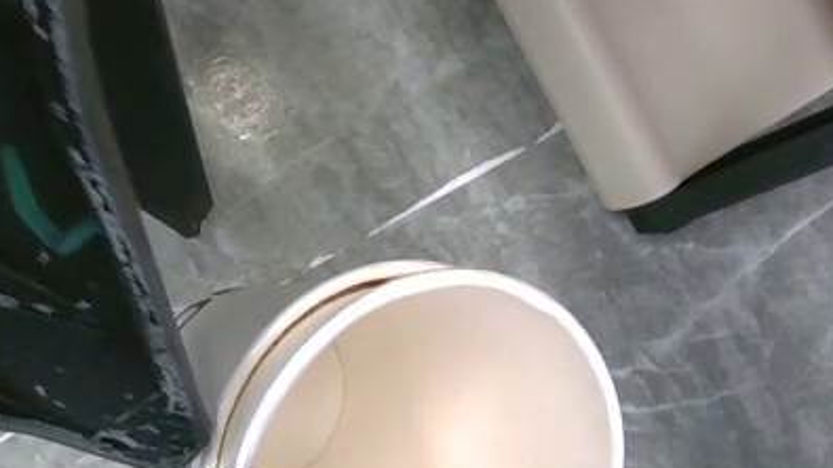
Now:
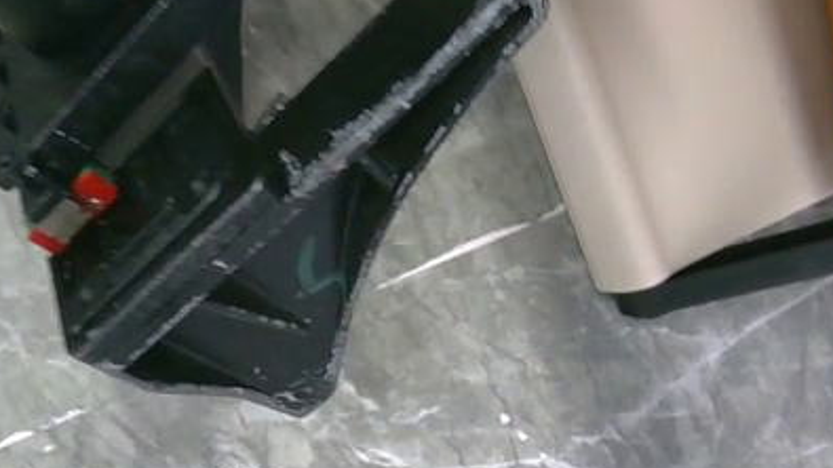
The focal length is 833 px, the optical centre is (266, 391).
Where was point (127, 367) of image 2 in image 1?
moved
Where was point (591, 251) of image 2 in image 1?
[592, 168]
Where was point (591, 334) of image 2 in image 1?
[608, 258]
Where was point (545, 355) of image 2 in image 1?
[559, 286]
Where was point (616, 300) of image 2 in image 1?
[630, 218]
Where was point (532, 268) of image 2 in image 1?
[534, 195]
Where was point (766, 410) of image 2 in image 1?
[821, 320]
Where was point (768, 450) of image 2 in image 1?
[828, 364]
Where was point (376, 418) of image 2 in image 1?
hidden
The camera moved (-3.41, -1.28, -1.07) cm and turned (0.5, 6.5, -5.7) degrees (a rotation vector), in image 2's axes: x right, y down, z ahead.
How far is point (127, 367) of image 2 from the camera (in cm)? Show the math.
Same point in image 1: it moved, so can't triangulate
Depth: about 16.2 cm
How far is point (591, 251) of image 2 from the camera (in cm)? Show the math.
Same point in image 1: (592, 168)
Lens distortion: small
Without the rotation = (592, 168) rotated by (-0.5, -6.5, 5.7) degrees = (506, 212)
Parallax in x = 506 - 591 = -85 px
Pixels from centre = 506 - 266 = 240 px
Depth = (focal length * move right - pixels from centre * move ahead) / parallax = (833 * (-3.41) - 240 * (-1.07)) / (-85) = (-2840.53 - (-256.8)) / (-85) = -2583.73 / (-85) = 30.4 cm
